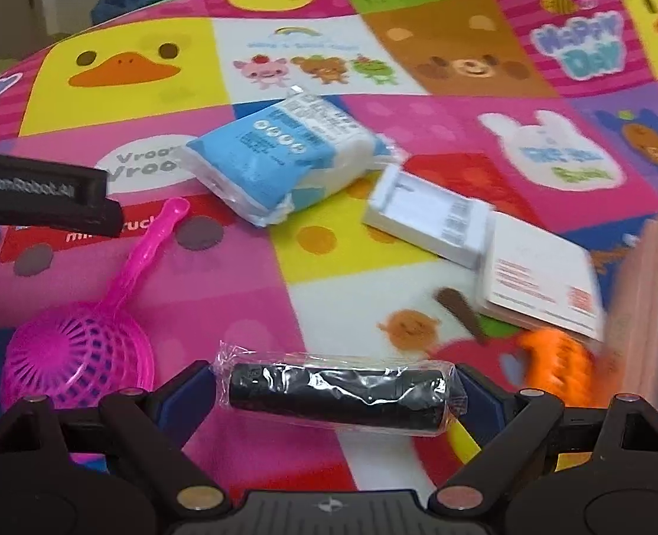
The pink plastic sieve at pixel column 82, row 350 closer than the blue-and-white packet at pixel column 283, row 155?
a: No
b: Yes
b
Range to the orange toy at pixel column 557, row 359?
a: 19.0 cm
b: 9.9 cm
a
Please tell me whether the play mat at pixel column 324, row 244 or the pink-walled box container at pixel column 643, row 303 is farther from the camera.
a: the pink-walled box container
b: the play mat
b
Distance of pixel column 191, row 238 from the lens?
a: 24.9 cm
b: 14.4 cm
a
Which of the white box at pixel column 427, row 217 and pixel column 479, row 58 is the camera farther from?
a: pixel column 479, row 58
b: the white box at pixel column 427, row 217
a
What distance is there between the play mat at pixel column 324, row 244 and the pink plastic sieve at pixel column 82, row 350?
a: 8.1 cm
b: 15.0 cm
b
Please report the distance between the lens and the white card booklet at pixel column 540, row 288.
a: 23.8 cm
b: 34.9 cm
a
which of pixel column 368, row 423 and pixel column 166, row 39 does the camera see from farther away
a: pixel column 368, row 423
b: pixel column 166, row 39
b
